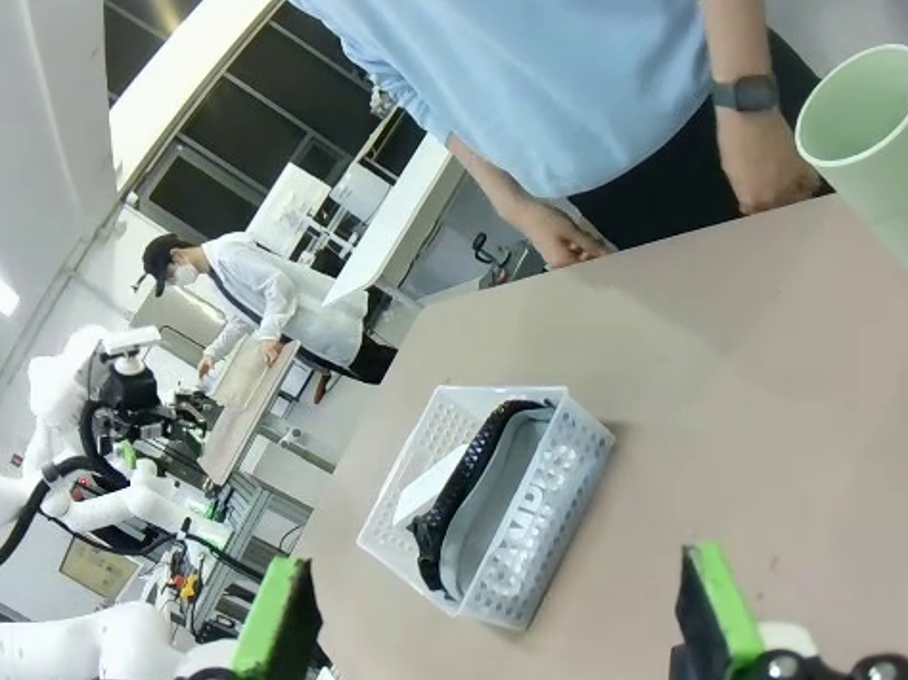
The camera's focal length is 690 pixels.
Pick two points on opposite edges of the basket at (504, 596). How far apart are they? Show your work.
True size ≈ 21.0 cm
Opposite edges: (433, 601), (540, 387)
Size in pixels = √((540 − 433)² + (601 − 387)²) = 239 px
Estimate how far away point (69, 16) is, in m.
2.72
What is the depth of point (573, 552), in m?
0.57
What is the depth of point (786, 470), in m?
0.42
